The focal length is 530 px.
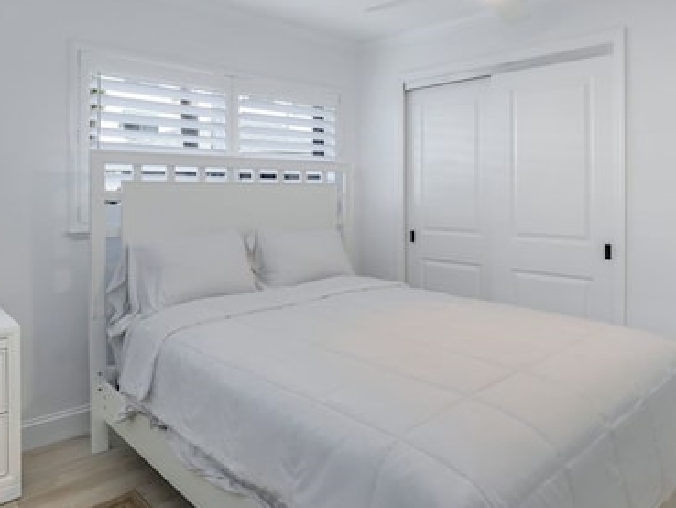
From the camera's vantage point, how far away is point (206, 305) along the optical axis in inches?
99.8

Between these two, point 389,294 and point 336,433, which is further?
point 389,294

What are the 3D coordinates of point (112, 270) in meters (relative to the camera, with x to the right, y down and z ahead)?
(-1.19, 0.07, 2.87)

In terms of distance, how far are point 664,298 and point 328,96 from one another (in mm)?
2615

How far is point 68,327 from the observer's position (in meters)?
2.91

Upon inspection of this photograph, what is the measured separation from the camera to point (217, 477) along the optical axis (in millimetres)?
1848

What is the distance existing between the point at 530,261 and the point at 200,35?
2.51 m

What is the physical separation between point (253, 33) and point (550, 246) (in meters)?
2.38

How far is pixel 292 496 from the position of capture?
1.50 meters

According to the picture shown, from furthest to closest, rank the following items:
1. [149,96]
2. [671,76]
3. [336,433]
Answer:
[149,96] > [671,76] > [336,433]

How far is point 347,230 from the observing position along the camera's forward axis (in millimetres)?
3782

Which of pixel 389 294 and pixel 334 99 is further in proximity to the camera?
pixel 334 99

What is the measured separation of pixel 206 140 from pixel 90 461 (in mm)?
1854

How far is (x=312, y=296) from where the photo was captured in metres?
2.79

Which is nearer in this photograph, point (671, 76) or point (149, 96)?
point (671, 76)

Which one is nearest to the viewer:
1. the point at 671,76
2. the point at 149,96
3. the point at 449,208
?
the point at 671,76

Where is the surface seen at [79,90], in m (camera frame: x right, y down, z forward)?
(-1.38, -0.88, 2.80)

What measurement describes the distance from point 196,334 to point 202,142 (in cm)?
154

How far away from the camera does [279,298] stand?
2.72 meters

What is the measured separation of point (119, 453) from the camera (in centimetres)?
277

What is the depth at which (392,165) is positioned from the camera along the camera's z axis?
407 cm

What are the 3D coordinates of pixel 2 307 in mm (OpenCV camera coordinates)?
(-1640, 247, 2684)

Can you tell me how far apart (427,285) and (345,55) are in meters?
1.92
